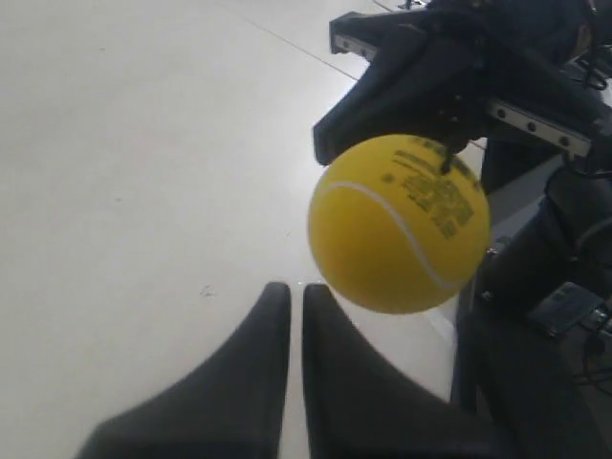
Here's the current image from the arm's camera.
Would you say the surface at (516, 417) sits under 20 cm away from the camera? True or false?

false

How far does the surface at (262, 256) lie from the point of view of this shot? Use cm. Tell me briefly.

45.3 cm or so.

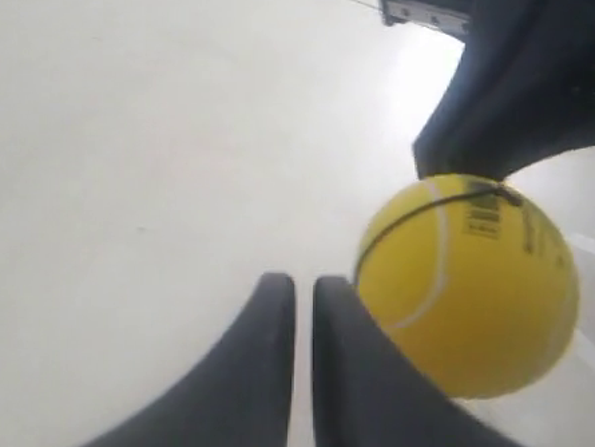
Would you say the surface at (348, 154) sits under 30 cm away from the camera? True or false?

false

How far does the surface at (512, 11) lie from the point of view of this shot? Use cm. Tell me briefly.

22.5 cm or so.

